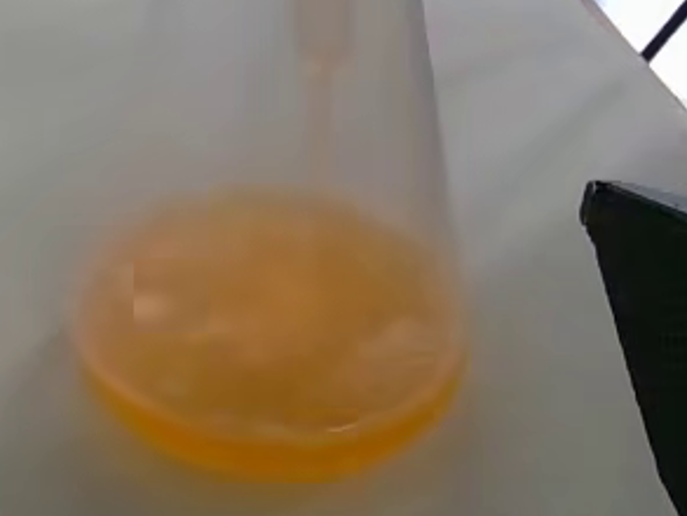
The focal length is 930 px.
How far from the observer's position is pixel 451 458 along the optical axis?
18.3cm

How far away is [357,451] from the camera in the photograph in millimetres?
180

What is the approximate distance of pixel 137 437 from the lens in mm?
177

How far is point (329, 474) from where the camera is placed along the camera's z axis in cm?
17.8

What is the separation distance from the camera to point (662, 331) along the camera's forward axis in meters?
0.093

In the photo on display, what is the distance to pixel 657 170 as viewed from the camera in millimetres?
290

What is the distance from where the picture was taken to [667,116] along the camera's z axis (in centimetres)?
31.8

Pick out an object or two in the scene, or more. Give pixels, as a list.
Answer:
- bottle (287,76)
